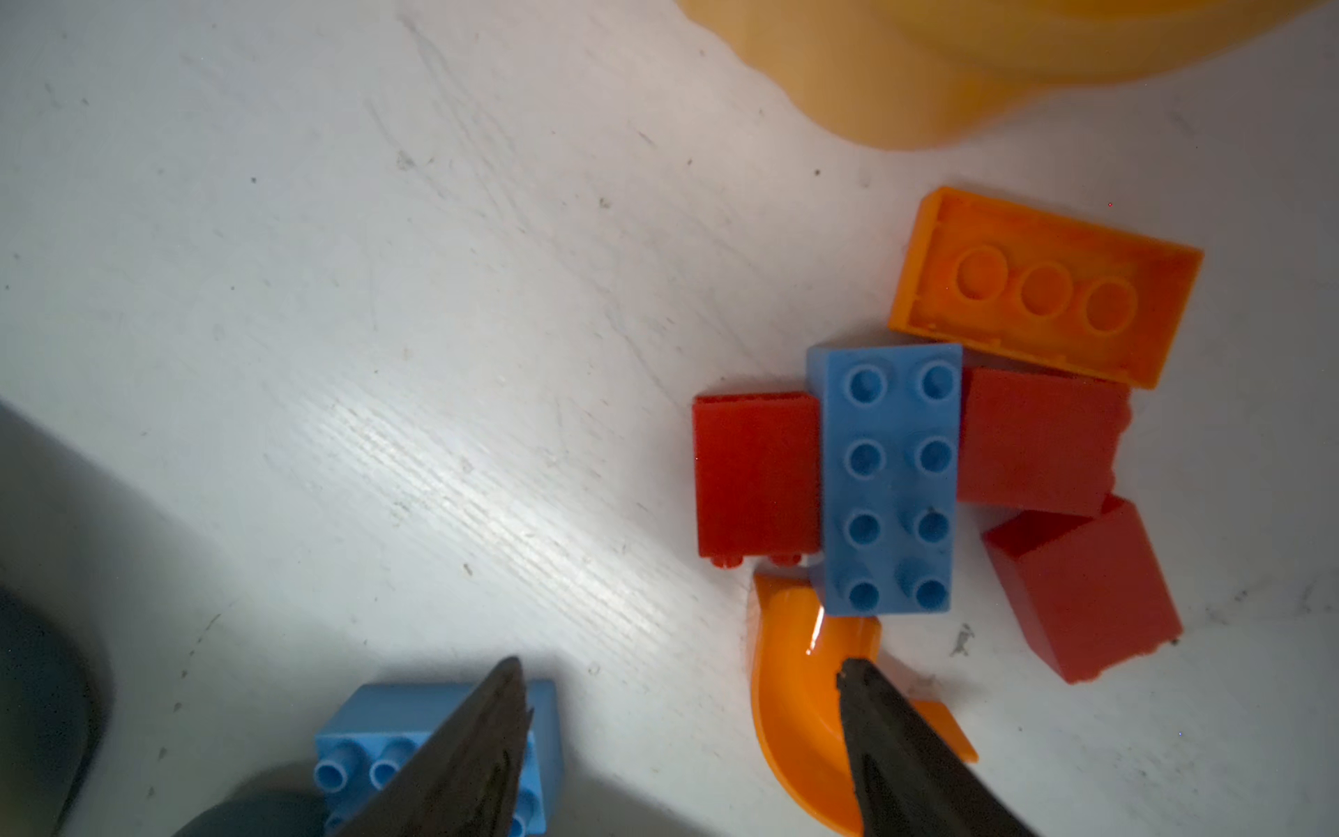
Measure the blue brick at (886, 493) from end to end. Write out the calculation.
Actual size ≈ 6.3 cm
Endpoints: (884, 348), (889, 613)
Apparent size = √((889 - 884)² + (613 - 348)²) = 265 px
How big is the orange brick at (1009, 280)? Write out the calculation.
Actual size ≈ 6.6 cm
Endpoints: (908, 255), (1179, 322)
Apparent size = √((1179 - 908)² + (322 - 255)²) = 279 px
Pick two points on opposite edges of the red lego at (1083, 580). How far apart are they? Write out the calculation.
Actual size ≈ 4.0 cm
Endpoints: (1055, 514), (1118, 662)
Apparent size = √((1118 - 1055)² + (662 - 514)²) = 161 px
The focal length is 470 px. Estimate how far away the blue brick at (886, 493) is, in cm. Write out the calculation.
Depth = focal length · actual size / apparent size = 470 · 6.3 / 265 = 11.2 cm
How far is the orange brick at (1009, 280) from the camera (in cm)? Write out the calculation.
Depth = focal length · actual size / apparent size = 470 · 6.6 / 279 = 11.1 cm
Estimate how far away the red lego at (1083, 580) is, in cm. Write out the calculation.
Depth = focal length · actual size / apparent size = 470 · 4.0 / 161 = 11.7 cm
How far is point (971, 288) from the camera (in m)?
0.114
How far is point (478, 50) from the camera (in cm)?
12.0
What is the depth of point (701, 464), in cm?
11.9
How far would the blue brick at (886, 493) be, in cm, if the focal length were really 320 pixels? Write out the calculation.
Depth = focal length · actual size / apparent size = 320 · 6.3 / 265 = 7.6 cm
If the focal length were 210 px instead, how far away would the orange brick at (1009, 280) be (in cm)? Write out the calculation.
Depth = focal length · actual size / apparent size = 210 · 6.6 / 279 = 5.0 cm
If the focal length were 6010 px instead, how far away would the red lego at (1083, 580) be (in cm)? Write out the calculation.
Depth = focal length · actual size / apparent size = 6010 · 4.0 / 161 = 149.3 cm
